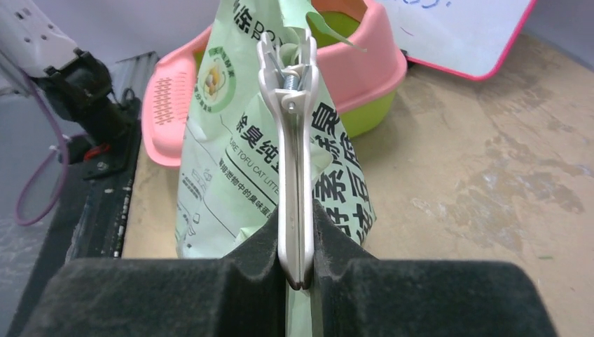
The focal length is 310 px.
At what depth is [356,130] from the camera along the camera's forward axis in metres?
0.419

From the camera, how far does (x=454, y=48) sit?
444mm

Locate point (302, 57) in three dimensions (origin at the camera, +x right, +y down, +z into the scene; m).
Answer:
(0.000, -0.047, 0.124)

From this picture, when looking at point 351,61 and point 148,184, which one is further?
point 148,184

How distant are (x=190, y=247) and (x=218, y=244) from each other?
0.90 inches

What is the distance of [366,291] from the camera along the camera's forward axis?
32 mm

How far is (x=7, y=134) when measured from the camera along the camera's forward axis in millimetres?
607

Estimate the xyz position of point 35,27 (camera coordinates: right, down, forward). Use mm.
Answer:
(-337, -185, 380)

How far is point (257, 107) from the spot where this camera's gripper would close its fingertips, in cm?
6.8

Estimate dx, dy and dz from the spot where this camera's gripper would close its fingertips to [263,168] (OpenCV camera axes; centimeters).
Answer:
(-2.2, -1.8, 3.3)

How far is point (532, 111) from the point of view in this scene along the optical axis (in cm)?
41.1

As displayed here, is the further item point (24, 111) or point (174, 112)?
point (24, 111)

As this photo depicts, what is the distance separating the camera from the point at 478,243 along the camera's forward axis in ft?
1.024

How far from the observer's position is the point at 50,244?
40.5cm

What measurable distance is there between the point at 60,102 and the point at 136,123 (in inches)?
5.05

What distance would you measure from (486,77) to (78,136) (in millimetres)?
681

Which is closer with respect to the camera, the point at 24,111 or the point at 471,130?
the point at 471,130

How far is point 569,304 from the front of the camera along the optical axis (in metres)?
0.265

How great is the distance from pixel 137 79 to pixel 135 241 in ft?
1.410

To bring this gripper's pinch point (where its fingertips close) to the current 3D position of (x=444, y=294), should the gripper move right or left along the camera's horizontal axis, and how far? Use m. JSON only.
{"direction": "right", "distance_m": 0.017}

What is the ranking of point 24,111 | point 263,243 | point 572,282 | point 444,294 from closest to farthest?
1. point 444,294
2. point 263,243
3. point 572,282
4. point 24,111

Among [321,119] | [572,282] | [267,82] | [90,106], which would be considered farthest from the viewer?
[90,106]

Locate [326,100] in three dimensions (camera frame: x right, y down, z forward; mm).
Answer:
(13, -42, 176)

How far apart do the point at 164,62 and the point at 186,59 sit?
3.4 cm

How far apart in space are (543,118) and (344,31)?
321mm

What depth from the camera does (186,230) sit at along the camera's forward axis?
0.203m

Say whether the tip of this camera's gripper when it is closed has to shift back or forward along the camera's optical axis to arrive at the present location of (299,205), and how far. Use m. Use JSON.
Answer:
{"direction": "back", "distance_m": 0.049}
